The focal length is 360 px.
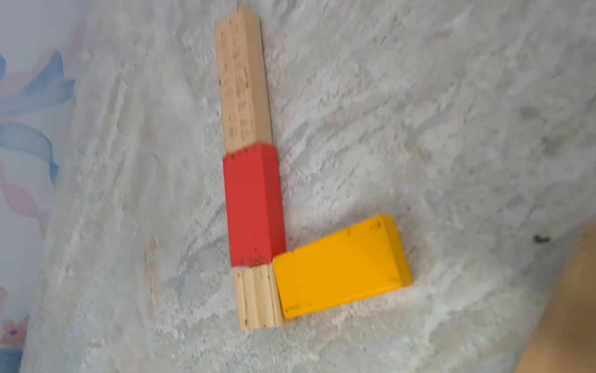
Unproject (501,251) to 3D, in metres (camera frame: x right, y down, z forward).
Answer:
(0.075, 0.023, 0.139)

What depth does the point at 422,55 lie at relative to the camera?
0.543ft

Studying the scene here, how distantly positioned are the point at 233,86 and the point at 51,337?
1.095 ft

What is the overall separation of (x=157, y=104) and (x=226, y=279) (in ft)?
0.464

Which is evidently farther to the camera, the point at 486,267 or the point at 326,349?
the point at 326,349

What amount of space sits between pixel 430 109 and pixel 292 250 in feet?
0.275

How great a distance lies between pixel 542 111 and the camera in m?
0.139

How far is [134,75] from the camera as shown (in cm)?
29.8

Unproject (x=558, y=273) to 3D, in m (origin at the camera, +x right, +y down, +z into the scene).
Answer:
(0.089, 0.029, 0.128)

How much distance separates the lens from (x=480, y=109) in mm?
150

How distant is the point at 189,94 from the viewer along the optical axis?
0.836 feet

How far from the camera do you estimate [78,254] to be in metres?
0.329

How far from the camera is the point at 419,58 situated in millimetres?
166

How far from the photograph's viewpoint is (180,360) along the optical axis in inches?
9.14

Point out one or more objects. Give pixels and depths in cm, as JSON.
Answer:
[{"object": "yellow block", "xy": [341, 267], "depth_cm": 15.7}]

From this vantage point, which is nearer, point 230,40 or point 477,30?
point 477,30

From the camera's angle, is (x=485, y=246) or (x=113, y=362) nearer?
(x=485, y=246)

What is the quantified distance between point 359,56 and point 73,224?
311 mm
